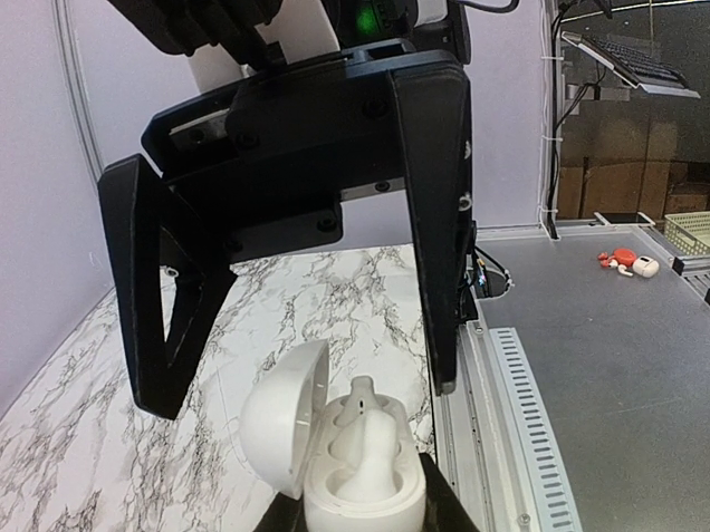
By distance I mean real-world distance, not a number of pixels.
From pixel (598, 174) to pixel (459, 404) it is 254.5 cm.
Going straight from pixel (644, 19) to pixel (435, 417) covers 286.4 cm.
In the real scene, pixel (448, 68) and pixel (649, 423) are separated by 43.6 cm, point to point.
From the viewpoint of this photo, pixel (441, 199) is 8.0 cm away.
